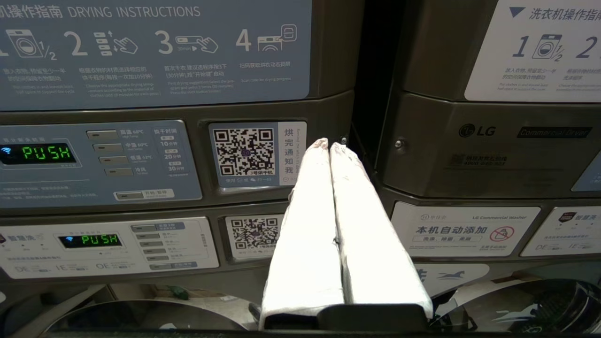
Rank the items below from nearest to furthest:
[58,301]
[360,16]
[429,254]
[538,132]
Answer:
1. [360,16]
2. [538,132]
3. [429,254]
4. [58,301]

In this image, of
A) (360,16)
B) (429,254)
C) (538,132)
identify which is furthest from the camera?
(429,254)

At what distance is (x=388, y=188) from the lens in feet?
1.340

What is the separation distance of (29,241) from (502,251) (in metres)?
0.649

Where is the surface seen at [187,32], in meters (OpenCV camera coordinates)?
(-0.092, -0.112, 0.249)

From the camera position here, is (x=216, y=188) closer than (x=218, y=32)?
No

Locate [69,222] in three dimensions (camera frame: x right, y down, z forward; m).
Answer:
(-0.277, 0.062, 0.368)

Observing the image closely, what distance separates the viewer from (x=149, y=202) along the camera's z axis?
13.94 inches

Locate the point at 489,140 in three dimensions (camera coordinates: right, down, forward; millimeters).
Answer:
(205, -33, 334)

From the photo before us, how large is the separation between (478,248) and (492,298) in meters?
0.214

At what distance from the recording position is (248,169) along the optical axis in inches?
13.62

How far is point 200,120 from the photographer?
29.9 centimetres

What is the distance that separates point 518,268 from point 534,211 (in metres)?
0.136

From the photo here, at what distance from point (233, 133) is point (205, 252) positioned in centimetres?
19.2

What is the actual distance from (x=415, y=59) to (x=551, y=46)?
11.5 centimetres

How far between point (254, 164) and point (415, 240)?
262mm

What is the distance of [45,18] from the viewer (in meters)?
0.234

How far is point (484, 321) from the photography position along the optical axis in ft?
2.098

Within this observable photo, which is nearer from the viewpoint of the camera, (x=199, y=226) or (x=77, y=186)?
(x=77, y=186)

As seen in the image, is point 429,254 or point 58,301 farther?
point 58,301

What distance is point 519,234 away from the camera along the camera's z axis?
43.8cm

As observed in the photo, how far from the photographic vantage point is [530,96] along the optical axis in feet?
0.992

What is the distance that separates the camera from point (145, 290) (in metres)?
0.488
